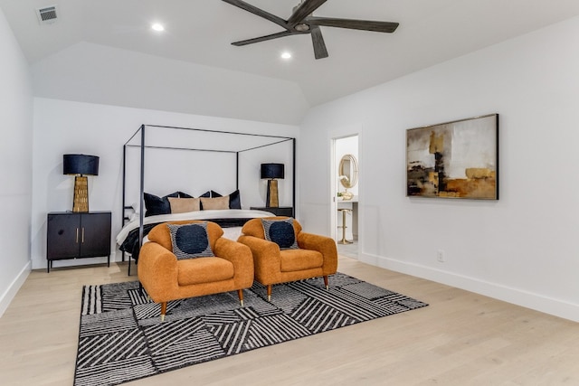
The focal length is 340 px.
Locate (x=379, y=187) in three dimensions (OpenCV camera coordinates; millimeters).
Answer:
(1313, -79, 4992)

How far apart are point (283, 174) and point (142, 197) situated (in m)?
3.09

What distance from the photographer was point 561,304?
121 inches

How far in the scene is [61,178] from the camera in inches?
191

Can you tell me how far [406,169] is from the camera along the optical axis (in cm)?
456

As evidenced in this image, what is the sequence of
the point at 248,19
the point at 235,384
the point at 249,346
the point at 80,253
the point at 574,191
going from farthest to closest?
the point at 80,253 → the point at 248,19 → the point at 574,191 → the point at 249,346 → the point at 235,384

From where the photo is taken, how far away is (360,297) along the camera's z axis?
359cm

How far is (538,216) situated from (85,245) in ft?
17.4

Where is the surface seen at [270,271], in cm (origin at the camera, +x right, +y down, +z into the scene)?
(-19, 79, 342)

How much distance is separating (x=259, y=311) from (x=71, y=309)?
5.76ft

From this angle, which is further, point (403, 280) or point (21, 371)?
point (403, 280)

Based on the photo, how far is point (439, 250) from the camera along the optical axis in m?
4.16

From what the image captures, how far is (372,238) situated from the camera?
5117mm

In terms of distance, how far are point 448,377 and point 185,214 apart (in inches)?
139

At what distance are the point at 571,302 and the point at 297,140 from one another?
493 cm

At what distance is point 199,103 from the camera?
5.65 meters

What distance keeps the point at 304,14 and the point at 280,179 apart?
165 inches

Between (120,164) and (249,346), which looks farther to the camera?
(120,164)

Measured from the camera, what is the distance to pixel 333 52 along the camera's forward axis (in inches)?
179

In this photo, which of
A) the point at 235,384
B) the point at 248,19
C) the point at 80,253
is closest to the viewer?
the point at 235,384

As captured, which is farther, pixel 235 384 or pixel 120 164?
pixel 120 164

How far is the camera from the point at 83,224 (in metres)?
4.59

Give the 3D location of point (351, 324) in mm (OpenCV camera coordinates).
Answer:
(523, 1116, 2891)
